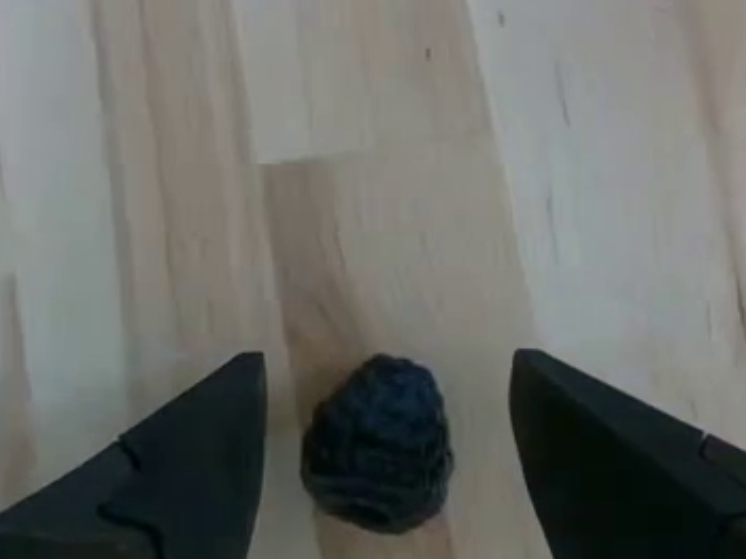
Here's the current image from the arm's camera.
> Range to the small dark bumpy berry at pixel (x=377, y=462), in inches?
I'd estimate 4.0 in.
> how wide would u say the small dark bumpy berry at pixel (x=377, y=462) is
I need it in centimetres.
2.2 cm
